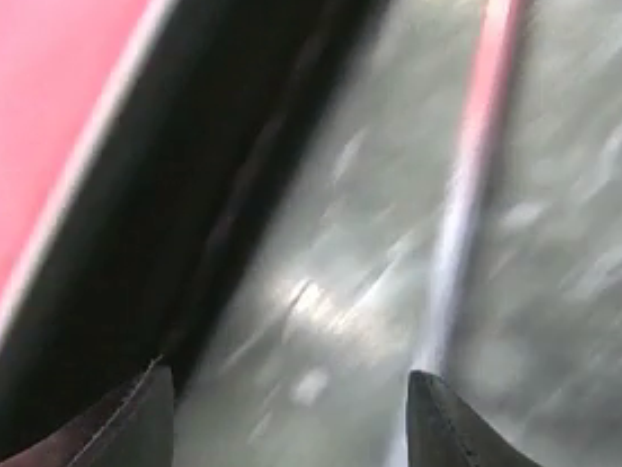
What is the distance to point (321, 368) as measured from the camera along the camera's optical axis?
0.700 feet

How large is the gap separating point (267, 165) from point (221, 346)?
47 millimetres

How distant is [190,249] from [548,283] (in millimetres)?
85

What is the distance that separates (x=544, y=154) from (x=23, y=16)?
0.123 m

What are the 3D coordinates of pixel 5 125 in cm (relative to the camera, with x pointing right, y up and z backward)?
(-7.2, 2.5, -21.2)

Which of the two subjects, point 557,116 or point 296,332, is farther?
point 296,332

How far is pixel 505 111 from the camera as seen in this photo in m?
0.192

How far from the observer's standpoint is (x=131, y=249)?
20.4 centimetres

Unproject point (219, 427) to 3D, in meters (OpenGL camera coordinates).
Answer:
(-0.023, -0.050, -0.225)

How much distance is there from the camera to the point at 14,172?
0.690 ft

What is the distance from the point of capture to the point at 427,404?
0.411 feet

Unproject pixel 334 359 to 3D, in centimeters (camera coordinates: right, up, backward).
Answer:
(0.6, -3.0, -21.2)

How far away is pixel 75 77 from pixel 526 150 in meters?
0.102

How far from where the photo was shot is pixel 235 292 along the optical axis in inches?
8.60

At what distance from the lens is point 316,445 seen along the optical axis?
21.7cm

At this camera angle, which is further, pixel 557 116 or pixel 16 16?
pixel 16 16

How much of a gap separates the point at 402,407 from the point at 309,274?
0.038m

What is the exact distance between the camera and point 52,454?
0.105 meters

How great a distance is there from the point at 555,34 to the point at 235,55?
0.224 feet

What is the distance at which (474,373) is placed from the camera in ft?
0.662
